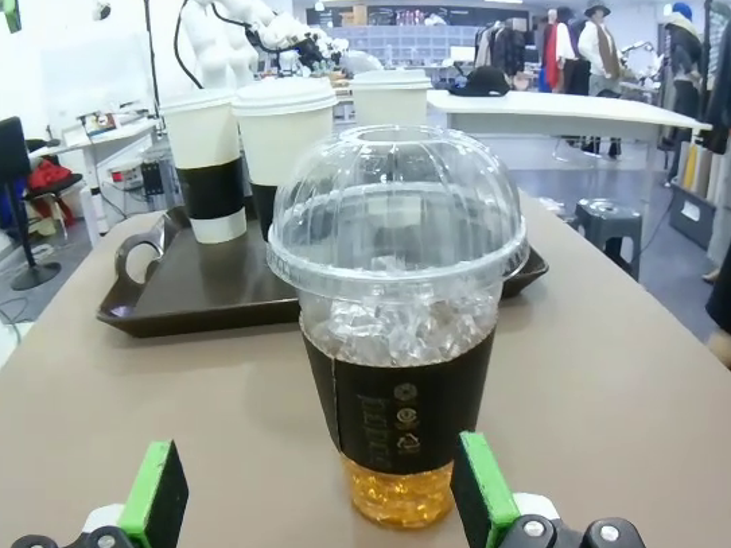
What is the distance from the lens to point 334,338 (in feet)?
0.526

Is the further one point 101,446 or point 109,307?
point 109,307

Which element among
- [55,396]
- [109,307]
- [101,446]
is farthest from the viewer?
[109,307]

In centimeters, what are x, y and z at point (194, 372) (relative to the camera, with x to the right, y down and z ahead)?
(-12.6, 7.1, 33.8)

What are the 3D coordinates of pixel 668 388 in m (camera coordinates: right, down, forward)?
(0.210, 0.077, 0.286)

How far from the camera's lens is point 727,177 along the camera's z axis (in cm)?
203.5

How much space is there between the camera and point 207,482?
24.4 cm

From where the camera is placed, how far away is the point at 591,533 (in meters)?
0.081

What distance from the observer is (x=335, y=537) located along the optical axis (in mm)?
212

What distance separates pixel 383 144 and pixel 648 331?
30.9 cm

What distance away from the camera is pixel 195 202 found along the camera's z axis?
1.679ft

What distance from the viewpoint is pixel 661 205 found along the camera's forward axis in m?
3.231

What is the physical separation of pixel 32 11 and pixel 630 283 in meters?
3.349

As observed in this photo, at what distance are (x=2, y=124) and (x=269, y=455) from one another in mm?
2811

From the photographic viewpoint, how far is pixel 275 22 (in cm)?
211.7

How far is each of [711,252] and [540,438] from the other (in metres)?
2.689

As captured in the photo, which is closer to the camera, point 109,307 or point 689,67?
point 109,307

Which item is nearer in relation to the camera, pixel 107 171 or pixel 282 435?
pixel 282 435

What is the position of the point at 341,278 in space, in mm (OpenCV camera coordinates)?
(-7, 1, 139)

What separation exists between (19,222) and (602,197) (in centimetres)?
420.1

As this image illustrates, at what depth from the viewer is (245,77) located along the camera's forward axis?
7.635ft

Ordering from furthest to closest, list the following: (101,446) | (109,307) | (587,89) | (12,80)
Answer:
(587,89) > (12,80) > (109,307) > (101,446)

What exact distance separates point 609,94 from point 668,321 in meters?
4.959
